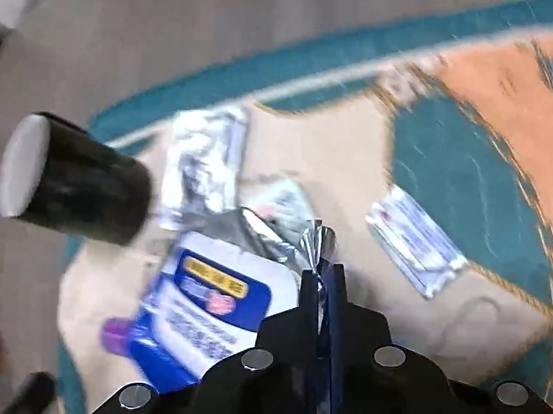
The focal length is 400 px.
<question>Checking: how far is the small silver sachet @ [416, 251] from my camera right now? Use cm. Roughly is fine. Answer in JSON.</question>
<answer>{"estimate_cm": 21}</answer>
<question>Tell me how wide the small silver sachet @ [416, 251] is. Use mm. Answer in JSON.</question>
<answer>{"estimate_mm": 32}</answer>
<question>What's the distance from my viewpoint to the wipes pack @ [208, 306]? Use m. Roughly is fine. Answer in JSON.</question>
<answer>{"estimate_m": 0.16}</answer>
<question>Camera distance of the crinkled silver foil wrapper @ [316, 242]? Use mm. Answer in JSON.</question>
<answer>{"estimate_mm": 140}</answer>
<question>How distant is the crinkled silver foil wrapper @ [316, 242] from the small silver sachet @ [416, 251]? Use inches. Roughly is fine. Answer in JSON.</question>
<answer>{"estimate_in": 4}</answer>
